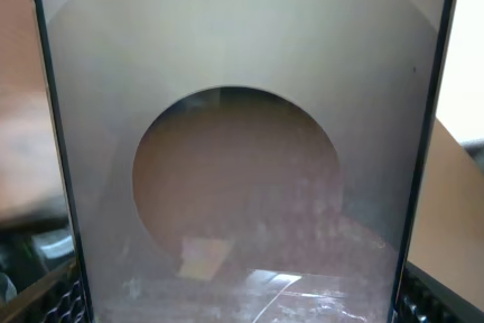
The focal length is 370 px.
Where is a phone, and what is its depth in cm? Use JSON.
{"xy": [244, 60], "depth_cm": 7.0}
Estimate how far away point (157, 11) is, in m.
0.067
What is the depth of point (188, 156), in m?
0.077
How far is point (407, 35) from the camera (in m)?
0.067
